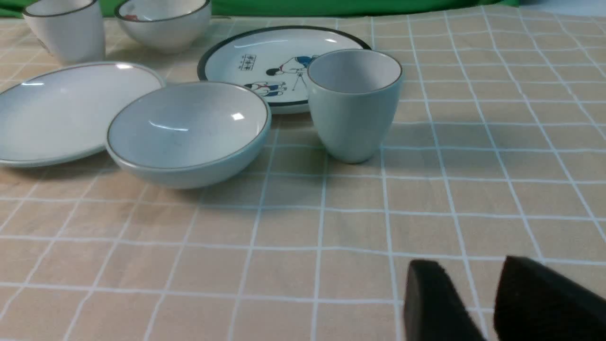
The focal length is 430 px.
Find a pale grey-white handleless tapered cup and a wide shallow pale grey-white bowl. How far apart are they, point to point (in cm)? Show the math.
Pale grey-white handleless tapered cup: at (353, 104), depth ≈ 31.1 cm
Wide shallow pale grey-white bowl: at (189, 132), depth ≈ 39.6 cm
Difference across the image ≈ 14.3 cm
Depth difference = 39.6 − 31.1 = 8.5 cm
Total distance = √(difference across the image² + depth difference²) = √(14.3² + 8.5²) = 16.6 cm
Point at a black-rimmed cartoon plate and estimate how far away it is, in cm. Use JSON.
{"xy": [265, 61], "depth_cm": 50.5}
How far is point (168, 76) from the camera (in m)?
0.497
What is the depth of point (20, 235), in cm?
31.9
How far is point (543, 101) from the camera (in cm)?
43.3
